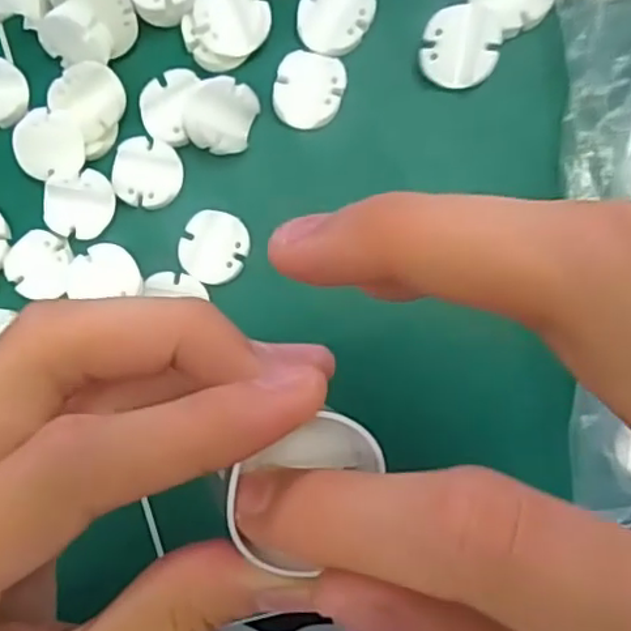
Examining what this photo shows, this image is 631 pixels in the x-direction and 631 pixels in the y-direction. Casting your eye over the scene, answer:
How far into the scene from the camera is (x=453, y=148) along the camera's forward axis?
0.295 meters

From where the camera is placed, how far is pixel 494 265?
0.352 ft

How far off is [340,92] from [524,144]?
0.071 m

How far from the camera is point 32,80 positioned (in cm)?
28.3

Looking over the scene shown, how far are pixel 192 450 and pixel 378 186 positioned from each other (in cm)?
19.9

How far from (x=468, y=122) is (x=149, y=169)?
0.399 ft

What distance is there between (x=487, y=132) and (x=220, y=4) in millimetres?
111

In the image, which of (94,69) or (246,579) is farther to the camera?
(94,69)

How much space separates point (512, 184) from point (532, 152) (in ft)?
0.044

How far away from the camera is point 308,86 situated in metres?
0.282

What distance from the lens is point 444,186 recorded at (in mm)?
296

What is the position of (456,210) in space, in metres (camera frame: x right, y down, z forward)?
(0.019, -0.015, 0.112)

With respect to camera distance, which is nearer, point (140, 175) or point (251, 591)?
point (251, 591)

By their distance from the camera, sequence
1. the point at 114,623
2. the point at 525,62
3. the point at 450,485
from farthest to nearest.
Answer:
the point at 525,62, the point at 114,623, the point at 450,485

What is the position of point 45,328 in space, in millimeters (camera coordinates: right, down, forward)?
(-48, 2, 124)

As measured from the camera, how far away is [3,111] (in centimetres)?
27.9

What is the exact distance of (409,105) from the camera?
293 millimetres

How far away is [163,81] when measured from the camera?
0.918ft

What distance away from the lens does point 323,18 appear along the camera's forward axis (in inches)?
11.18

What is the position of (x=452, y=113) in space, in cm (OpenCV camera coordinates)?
(4.9, -7.5, 29.4)

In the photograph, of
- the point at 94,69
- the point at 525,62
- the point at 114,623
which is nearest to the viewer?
the point at 114,623

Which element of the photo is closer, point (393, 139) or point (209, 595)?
point (209, 595)
